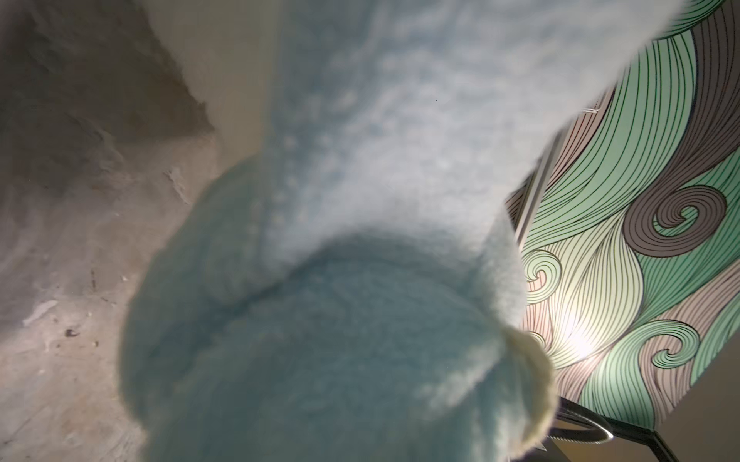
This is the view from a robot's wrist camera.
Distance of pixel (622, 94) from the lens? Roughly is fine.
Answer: 52 cm
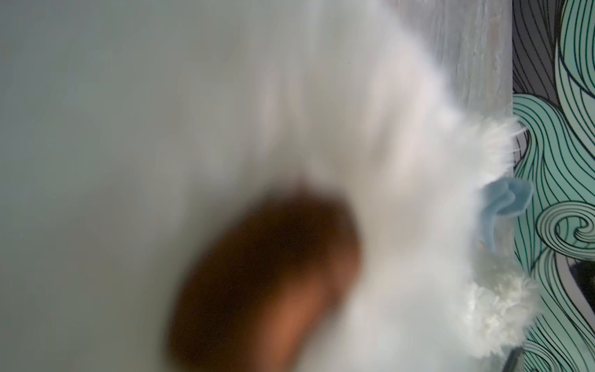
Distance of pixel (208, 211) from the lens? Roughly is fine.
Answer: 11 cm
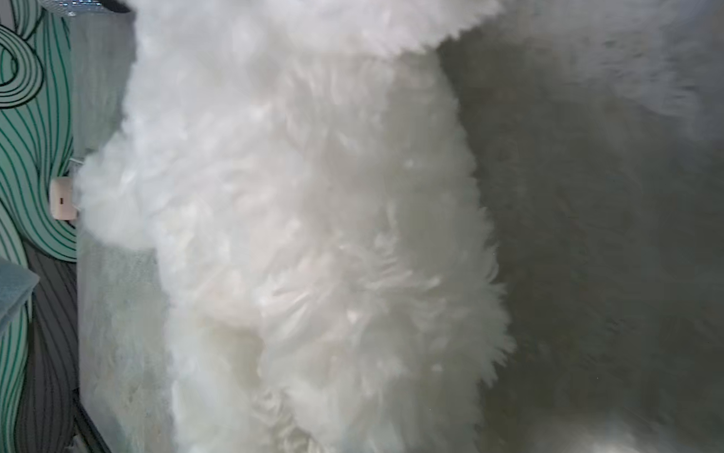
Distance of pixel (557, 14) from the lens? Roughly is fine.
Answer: 11 cm
